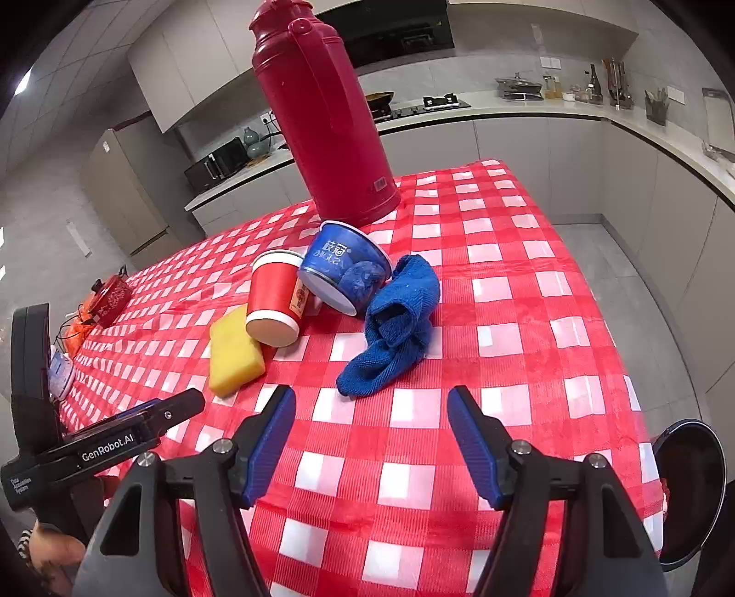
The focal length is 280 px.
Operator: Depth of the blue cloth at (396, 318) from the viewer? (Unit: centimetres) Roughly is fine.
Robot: 19cm
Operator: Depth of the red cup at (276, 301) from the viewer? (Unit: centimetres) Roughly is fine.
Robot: 25cm
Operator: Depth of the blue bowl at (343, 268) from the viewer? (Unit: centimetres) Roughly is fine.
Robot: 23cm
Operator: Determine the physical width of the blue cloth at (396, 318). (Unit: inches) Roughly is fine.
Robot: 2in
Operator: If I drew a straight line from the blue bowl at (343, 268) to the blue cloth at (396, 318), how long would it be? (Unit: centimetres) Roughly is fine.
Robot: 7cm
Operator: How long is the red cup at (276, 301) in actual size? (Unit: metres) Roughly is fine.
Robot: 0.10m
